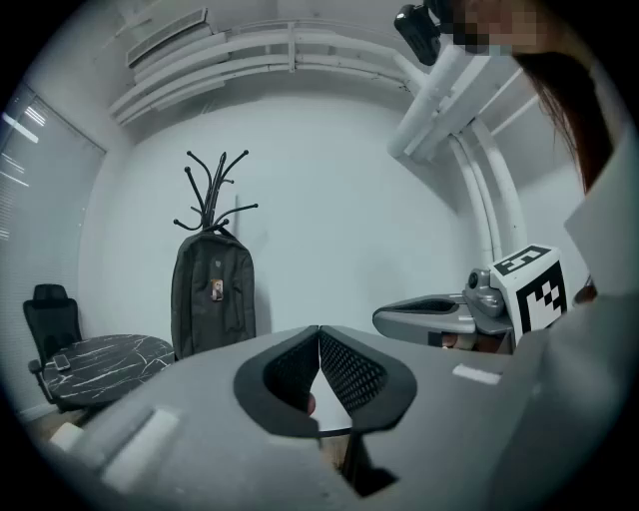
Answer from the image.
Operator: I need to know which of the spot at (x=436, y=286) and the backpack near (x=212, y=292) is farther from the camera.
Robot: the spot at (x=436, y=286)
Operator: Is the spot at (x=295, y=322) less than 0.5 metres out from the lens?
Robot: no
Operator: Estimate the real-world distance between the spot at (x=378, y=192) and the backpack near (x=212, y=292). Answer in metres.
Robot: 1.035 metres
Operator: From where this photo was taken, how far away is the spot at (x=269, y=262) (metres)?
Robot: 0.784 metres
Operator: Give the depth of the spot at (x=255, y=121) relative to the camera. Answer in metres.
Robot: 0.945 metres
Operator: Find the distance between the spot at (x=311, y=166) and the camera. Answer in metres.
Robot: 0.900 metres
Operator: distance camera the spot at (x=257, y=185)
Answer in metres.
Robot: 0.850 metres
